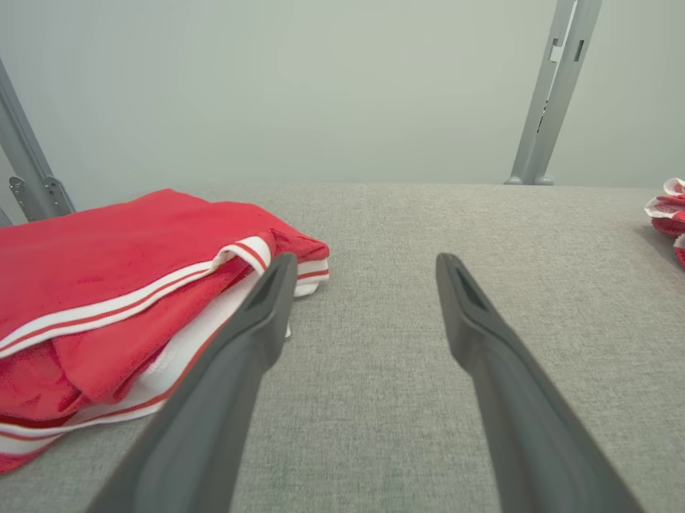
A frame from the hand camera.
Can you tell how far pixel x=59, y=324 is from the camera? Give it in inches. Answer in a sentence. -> Pixel x=59, y=324 lies at roughly 7 inches from the camera.
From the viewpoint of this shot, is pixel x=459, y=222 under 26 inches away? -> Yes.
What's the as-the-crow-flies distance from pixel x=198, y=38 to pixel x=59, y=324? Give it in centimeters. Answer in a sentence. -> From pixel x=198, y=38 to pixel x=59, y=324 it is 58 centimeters.
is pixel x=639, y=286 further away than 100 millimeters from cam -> Yes.
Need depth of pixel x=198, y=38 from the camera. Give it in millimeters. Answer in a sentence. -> The depth of pixel x=198, y=38 is 579 millimeters.
